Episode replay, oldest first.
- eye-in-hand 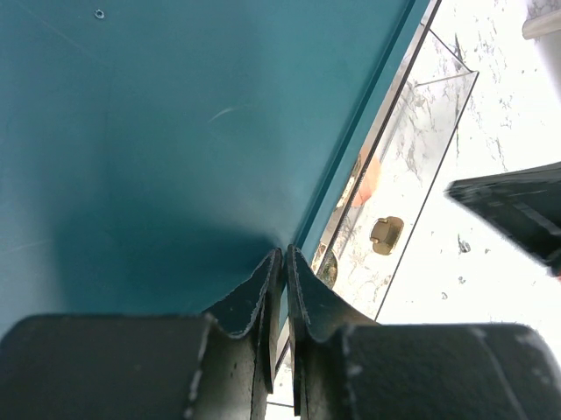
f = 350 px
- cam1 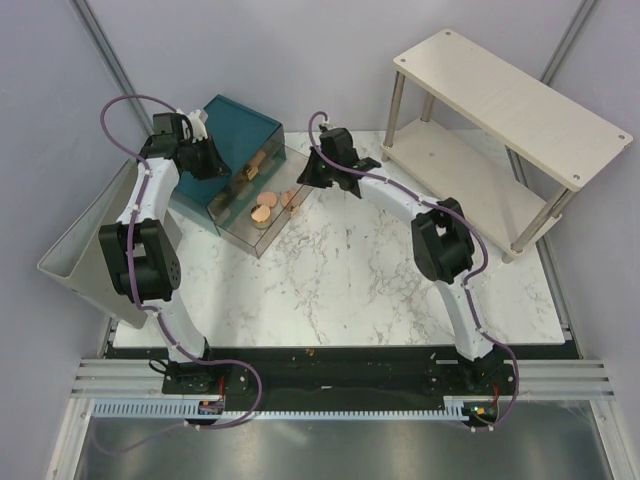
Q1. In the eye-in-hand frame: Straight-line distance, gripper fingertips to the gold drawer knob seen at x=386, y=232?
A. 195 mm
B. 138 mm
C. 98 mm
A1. A

